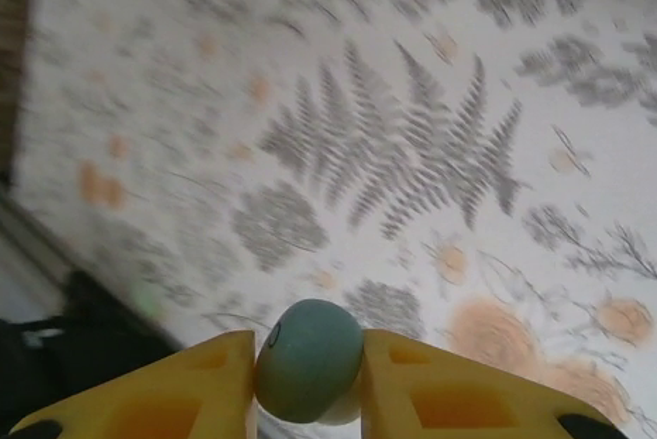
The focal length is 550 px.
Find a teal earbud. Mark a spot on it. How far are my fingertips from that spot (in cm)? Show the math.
Where the fingertips would meet: pixel (307, 356), depth ≈ 9.3 cm
Teal earbud: pixel (305, 357), depth ≈ 8.1 cm
Forward = object depth − fingertip depth = 8.1 − 9.3 = -1.2 cm
Right of the fingertips ≈ 0.0 cm
Down from the fingertips ≈ -0.5 cm
Total distance = √(forward² + right² + down²) = √((-1.2)² + 0.0² + (-0.5)²) = 1.3 cm
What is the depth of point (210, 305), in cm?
37.6
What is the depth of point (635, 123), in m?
0.21
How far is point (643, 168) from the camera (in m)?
0.21
